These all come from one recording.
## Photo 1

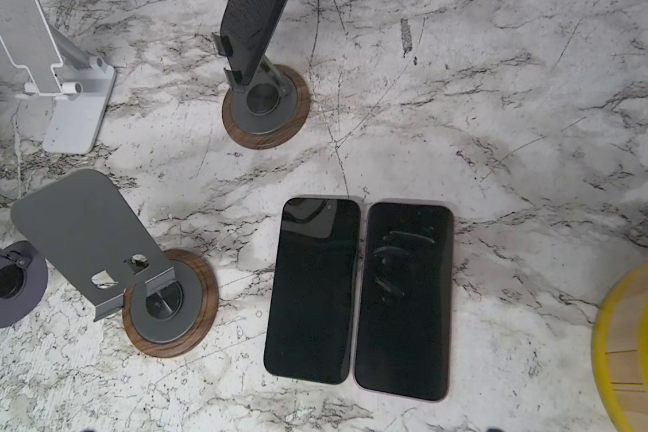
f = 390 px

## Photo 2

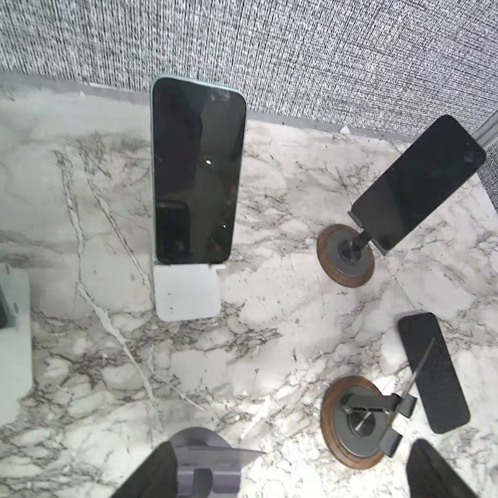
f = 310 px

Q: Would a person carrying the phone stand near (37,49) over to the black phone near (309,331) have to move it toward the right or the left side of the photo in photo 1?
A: right
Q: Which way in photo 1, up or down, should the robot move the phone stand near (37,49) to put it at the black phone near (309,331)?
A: down
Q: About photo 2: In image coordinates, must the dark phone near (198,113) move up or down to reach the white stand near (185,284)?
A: down
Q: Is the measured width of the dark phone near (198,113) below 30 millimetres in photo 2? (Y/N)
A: N
